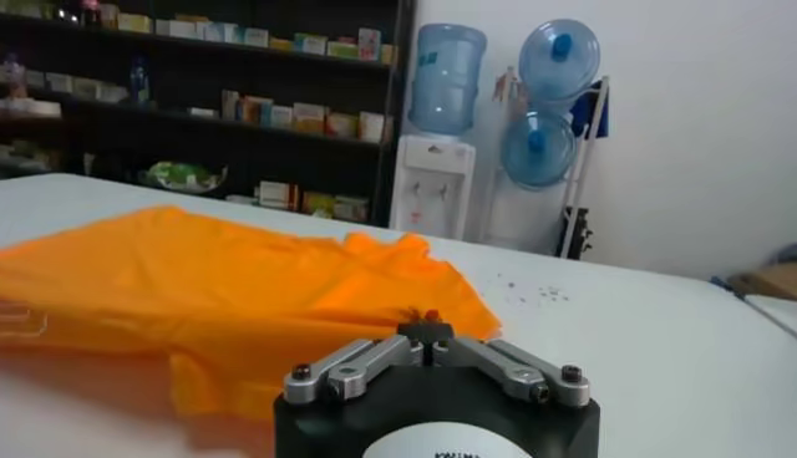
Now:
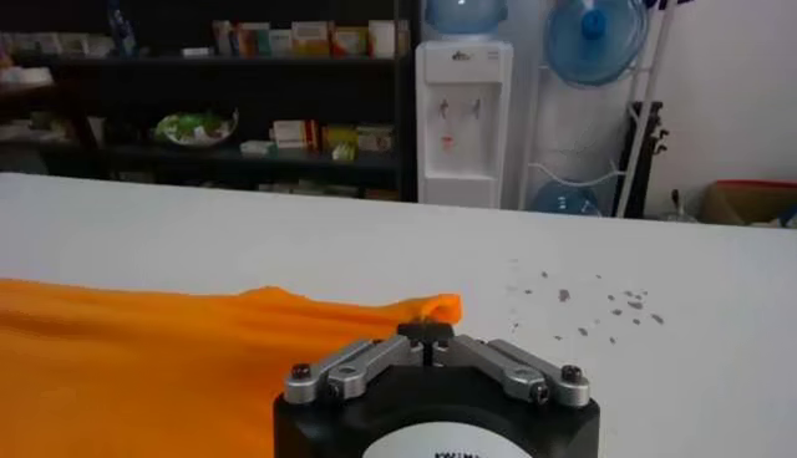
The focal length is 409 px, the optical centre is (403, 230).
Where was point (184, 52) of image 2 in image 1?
[191, 111]
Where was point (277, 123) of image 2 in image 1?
[263, 183]
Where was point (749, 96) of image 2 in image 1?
[651, 214]
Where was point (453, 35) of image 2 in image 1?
[430, 133]
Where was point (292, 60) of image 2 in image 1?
[291, 132]
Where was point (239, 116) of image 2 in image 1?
[228, 172]
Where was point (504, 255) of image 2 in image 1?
[473, 265]
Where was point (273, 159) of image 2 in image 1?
hidden
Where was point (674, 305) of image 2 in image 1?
[576, 296]
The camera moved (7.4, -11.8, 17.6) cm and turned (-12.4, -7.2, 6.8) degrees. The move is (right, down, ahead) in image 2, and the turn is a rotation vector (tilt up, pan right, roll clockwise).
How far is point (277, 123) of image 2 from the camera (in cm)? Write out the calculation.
Match in image 1: (263, 183)
Lens distortion: small
Without the rotation = (263, 183) rotated by (12.4, 7.2, -6.8) degrees = (304, 108)
Disparity in x = 304 − 277 = 27 px
Pixels from centre = 304 − 403 = -99 px
Depth = (focal length × move right − pixels from centre × move ahead) / disparity = (409 × 7.4 − (-99) × 17.6) / 27 = (3026.6 − (-1742.4)) / 27 = 4769 / 27 = 176.6 cm
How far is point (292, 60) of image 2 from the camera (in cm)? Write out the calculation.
Match in image 1: (291, 132)
Lens distortion: small
Without the rotation = (291, 132) rotated by (12.4, 7.2, -6.8) degrees = (322, 48)
Disparity in x = 322 − 292 = 30 px
Pixels from centre = 322 − 403 = -81 px
Depth = (focal length × move right − pixels from centre × move ahead) / disparity = (409 × 7.4 − (-81) × 17.6) / 30 = (3026.6 − (-1425.6)) / 30 = 4452.2 / 30 = 148.4 cm
